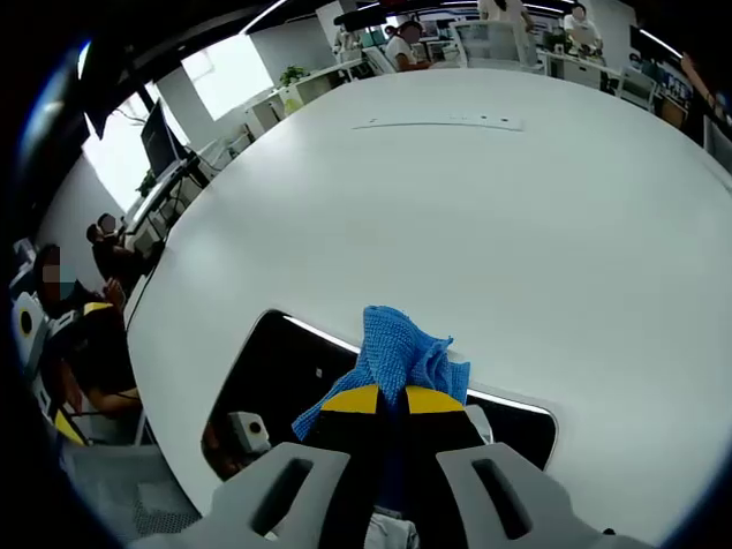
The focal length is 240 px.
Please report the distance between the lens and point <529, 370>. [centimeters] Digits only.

10.8

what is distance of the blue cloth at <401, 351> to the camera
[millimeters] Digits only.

105

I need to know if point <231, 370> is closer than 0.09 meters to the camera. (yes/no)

no

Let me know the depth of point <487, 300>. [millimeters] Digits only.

143

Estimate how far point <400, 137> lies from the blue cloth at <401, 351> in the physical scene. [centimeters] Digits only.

32.0

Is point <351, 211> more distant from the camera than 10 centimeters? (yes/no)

yes

